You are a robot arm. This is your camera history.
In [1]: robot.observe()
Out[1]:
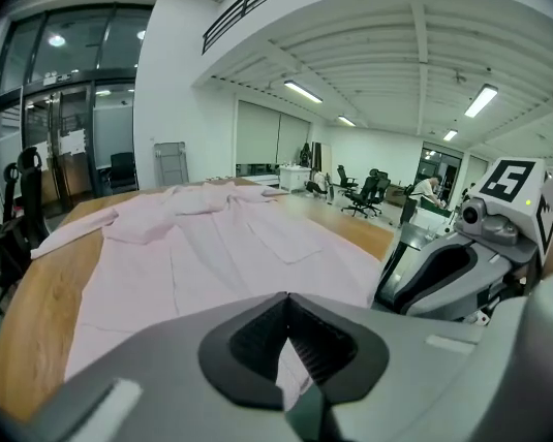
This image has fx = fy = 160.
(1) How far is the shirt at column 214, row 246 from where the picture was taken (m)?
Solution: 0.33
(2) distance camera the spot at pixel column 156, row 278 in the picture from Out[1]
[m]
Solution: 0.22
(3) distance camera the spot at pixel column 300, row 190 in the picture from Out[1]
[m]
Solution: 4.95
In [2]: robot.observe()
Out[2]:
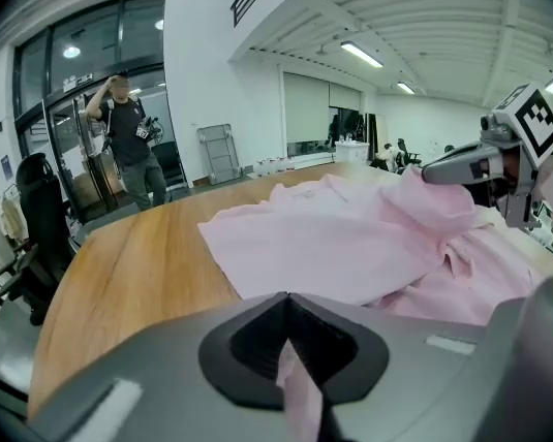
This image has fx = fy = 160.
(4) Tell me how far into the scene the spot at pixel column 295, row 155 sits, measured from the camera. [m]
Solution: 4.04
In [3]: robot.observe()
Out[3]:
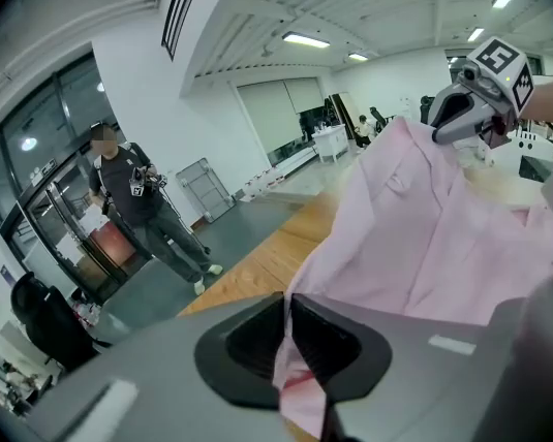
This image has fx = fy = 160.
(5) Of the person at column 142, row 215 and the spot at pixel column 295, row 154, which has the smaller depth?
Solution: person at column 142, row 215
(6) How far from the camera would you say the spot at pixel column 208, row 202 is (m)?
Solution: 2.85
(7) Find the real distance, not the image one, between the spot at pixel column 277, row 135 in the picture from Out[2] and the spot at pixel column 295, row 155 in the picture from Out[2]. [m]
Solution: 0.85
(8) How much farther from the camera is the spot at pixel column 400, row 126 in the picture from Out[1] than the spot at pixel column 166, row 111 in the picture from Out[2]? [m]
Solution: 1.65
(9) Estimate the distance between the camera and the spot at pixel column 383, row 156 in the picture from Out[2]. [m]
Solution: 3.15
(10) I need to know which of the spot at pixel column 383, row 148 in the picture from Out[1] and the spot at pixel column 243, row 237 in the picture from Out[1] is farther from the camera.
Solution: spot at pixel column 383, row 148 in the picture from Out[1]
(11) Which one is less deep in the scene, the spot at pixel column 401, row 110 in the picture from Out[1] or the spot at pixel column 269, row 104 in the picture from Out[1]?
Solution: spot at pixel column 401, row 110 in the picture from Out[1]
